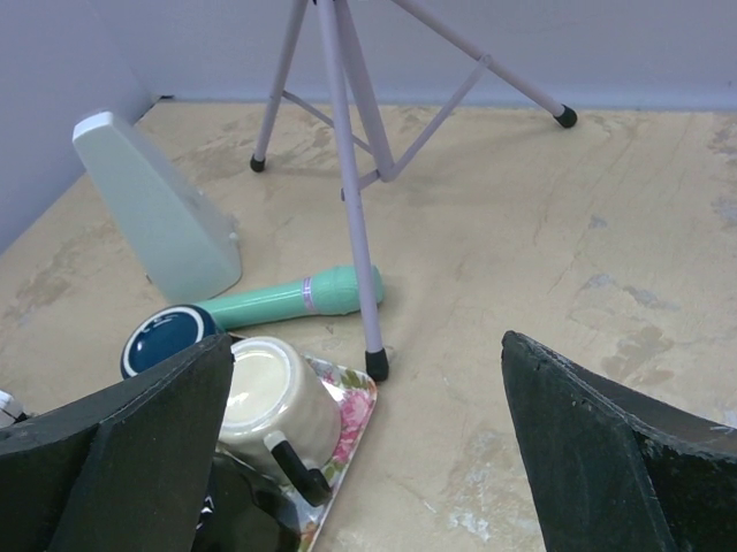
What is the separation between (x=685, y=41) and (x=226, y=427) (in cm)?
57.5

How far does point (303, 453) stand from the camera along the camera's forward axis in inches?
14.00

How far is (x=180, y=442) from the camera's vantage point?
10.8 cm

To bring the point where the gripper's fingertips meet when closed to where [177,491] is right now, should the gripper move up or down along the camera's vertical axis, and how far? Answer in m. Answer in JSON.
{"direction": "down", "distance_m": 0.018}

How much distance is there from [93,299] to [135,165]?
229mm

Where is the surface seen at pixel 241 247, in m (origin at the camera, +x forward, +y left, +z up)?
(0.583, 0.148, 0.033)

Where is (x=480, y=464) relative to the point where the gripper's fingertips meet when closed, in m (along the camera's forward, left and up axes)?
(0.212, -0.083, -0.108)

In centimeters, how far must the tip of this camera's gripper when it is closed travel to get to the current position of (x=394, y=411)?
26.9

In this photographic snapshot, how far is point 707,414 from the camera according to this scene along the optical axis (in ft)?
1.117

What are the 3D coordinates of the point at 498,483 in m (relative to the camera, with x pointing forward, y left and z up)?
(0.348, -0.091, -0.146)

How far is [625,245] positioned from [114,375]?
512 mm

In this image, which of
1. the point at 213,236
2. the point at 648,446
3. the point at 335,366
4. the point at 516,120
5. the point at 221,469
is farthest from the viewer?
the point at 516,120

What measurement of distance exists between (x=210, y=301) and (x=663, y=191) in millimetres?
452

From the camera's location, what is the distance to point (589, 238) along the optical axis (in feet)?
1.512

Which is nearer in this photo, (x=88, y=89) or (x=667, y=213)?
(x=667, y=213)

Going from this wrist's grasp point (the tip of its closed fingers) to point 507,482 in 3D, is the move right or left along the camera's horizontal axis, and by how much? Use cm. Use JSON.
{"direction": "right", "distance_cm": 9.9}

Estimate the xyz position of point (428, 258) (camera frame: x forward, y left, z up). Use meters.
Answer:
(0.497, -0.060, 0.018)

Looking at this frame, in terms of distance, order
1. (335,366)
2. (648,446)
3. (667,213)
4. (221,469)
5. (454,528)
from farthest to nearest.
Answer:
1. (667,213)
2. (335,366)
3. (454,528)
4. (221,469)
5. (648,446)

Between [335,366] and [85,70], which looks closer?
[335,366]

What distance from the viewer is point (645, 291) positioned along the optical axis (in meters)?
0.412

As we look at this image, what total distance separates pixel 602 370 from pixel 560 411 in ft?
1.025

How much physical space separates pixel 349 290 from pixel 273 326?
9.7 centimetres

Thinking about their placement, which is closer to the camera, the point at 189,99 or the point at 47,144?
the point at 47,144

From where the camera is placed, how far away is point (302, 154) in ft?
2.207

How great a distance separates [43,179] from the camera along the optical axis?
0.802m

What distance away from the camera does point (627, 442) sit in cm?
7.6

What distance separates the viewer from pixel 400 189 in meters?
0.576
